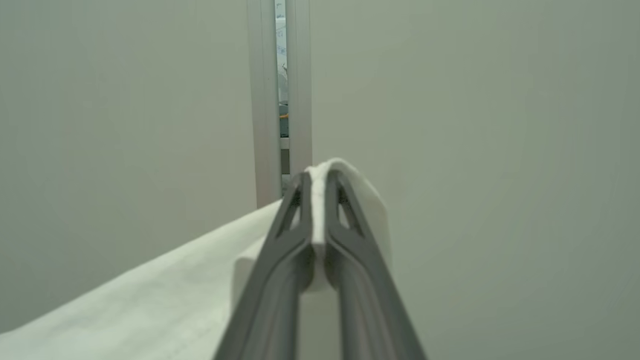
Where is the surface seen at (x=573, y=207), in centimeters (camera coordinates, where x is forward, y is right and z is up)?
(51.8, 35.0, -3.7)

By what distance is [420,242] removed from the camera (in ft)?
1.75

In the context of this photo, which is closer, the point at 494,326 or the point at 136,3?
the point at 136,3

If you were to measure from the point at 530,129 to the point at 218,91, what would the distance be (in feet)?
1.41

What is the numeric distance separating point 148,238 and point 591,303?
0.65 meters

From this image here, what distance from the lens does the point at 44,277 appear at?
1.808 ft

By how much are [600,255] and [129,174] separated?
0.68 m

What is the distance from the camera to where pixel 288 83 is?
0.50 metres

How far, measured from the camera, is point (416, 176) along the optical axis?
1.704 feet

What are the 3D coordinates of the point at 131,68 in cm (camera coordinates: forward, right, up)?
(49.4, -26.7, 15.6)

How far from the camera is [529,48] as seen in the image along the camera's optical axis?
484 mm

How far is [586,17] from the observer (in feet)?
1.55

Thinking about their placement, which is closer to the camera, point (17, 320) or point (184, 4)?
point (184, 4)

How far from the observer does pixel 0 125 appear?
0.51 meters

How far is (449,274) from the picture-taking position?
0.54 metres

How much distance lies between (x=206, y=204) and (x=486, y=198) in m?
0.40

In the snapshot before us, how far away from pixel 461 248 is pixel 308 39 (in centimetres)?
36.3

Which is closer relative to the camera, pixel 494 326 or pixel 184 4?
pixel 184 4

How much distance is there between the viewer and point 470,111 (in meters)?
0.50

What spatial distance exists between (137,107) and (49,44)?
15.6 centimetres

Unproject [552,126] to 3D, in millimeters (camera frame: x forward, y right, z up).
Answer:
(501, 315, 72)
